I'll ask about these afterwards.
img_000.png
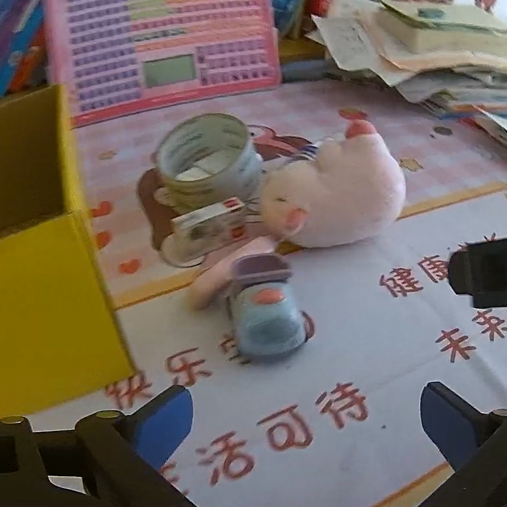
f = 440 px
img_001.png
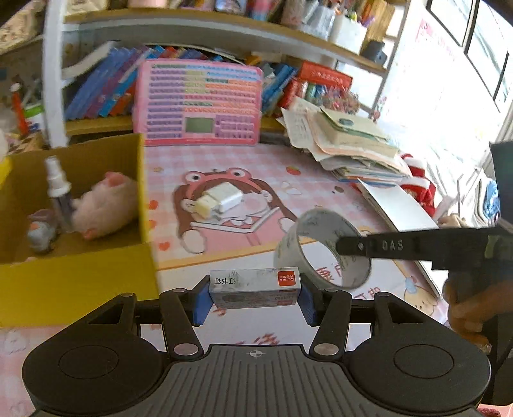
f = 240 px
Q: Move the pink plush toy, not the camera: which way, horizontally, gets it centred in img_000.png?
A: left
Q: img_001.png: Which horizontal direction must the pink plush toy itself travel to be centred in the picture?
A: right
